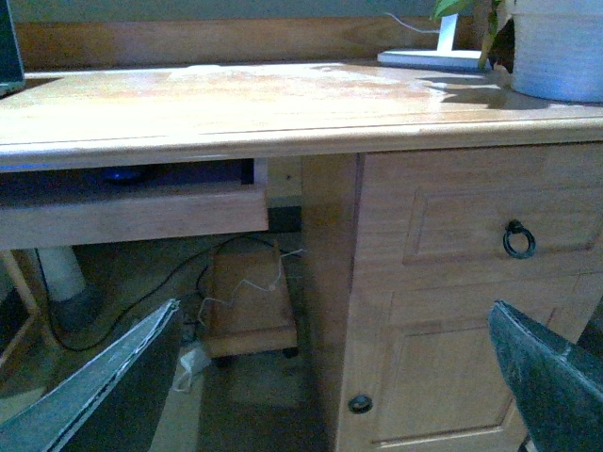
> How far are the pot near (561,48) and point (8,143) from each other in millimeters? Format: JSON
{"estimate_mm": 592}
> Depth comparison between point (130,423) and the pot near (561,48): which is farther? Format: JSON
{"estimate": "pot near (561,48)"}
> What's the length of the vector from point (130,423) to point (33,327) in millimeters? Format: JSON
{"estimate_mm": 1254}
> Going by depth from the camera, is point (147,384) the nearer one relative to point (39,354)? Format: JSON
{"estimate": true}
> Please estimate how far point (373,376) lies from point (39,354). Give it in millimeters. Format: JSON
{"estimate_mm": 967}
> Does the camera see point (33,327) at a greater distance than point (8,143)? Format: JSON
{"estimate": true}
